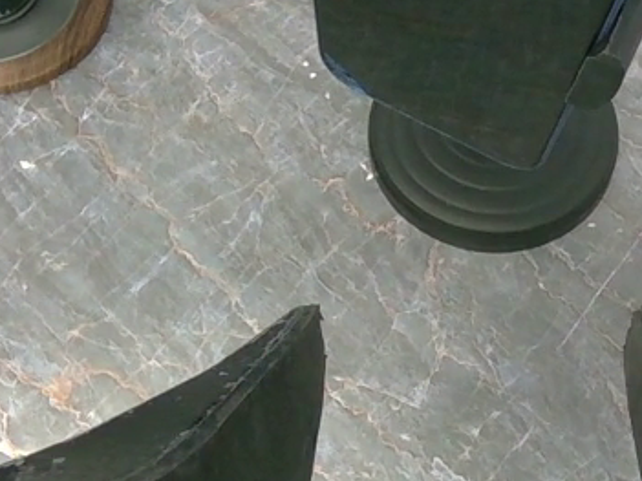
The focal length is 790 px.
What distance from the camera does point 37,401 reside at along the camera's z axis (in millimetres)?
338

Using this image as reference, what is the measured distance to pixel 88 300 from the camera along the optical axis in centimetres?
35.2

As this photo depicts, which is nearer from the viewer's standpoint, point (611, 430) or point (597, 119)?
point (611, 430)

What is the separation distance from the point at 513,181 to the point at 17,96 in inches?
9.13

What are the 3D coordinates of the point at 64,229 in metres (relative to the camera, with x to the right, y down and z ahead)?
(-0.106, -0.005, 0.366)

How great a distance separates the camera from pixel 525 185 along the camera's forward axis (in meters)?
0.327

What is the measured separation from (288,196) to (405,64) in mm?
145

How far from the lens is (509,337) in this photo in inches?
12.57

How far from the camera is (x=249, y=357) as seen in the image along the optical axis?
11.9cm

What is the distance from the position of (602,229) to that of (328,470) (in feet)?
0.501

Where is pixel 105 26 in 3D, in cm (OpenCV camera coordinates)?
(-10.0, -10.3, 40.5)

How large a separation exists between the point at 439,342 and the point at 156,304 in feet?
0.388

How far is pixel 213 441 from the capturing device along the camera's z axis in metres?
0.090

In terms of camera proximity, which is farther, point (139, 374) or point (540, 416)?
point (139, 374)

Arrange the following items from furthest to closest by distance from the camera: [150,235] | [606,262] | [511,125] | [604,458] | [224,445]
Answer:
1. [150,235]
2. [606,262]
3. [604,458]
4. [511,125]
5. [224,445]

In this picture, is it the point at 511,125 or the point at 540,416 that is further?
the point at 540,416

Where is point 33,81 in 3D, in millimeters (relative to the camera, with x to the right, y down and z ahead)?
(-128, -73, 395)

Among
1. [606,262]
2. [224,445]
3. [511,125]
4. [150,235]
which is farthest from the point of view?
[150,235]

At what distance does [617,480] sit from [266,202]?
0.616 feet

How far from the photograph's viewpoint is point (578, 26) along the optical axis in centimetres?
18.1

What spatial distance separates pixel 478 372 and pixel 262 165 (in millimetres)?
134

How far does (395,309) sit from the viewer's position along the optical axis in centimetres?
33.1

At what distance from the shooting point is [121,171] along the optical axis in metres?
0.374
